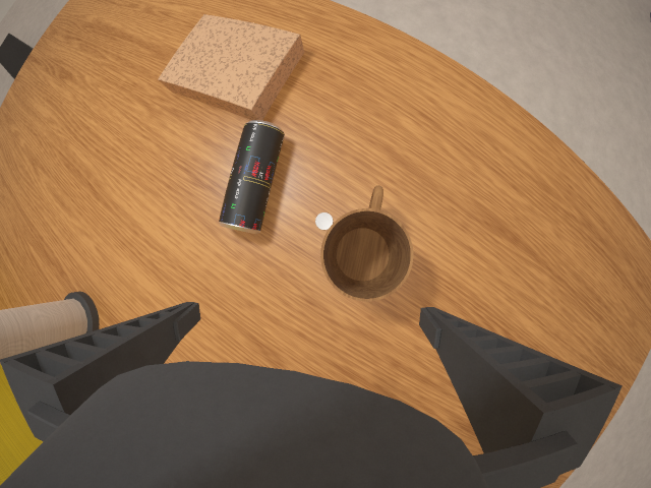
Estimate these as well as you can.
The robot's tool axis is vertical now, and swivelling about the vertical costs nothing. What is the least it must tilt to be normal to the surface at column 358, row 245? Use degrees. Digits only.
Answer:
0
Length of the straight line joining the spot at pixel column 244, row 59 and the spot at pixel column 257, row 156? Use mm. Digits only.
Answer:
149
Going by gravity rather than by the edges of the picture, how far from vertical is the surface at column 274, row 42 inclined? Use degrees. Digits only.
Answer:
90
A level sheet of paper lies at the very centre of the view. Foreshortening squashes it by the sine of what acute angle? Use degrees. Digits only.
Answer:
85
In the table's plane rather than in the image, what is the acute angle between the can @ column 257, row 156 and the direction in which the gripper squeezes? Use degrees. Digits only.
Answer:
78
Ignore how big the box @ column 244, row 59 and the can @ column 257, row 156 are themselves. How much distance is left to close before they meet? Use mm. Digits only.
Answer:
14
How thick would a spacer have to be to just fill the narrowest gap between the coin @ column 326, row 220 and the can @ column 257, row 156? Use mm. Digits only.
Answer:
63
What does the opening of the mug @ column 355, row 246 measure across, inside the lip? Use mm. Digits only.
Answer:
80
